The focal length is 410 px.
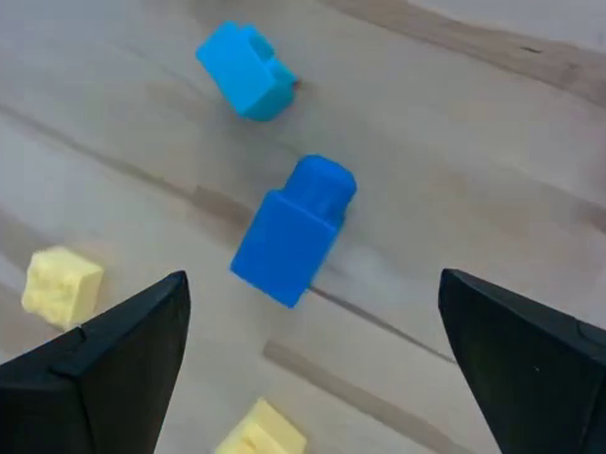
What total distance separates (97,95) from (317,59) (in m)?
0.116

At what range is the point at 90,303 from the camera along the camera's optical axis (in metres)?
0.218

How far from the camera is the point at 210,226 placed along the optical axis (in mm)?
203

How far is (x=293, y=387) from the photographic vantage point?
206mm

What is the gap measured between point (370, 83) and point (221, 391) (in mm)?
170

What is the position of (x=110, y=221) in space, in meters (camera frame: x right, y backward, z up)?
(-0.104, -0.216, 0.003)

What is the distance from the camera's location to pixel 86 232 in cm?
22.0

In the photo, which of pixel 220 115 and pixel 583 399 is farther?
pixel 220 115

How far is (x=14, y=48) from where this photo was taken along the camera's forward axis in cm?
21.4

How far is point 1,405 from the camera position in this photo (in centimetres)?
4.3

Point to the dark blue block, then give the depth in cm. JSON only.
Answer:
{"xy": [292, 230], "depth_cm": 16.1}

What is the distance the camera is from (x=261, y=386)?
0.210m

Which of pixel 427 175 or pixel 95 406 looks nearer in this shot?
pixel 95 406

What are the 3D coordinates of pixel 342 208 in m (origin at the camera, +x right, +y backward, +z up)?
(0.016, -0.166, 0.007)

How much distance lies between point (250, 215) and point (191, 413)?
11.6 centimetres

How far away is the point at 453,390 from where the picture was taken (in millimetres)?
189

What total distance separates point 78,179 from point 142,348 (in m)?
0.175
